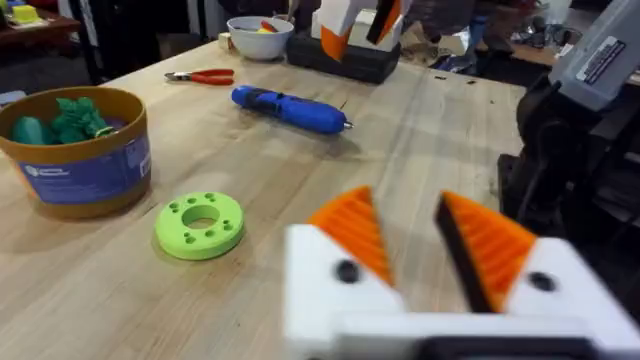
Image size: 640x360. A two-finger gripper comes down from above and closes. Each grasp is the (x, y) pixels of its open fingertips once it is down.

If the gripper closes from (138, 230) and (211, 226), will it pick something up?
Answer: No

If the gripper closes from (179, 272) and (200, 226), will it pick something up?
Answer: Yes

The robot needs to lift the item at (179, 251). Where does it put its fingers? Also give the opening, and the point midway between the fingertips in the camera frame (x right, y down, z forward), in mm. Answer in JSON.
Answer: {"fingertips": [[179, 265], [249, 218]], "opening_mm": 90, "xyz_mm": [-103, 58, 376]}

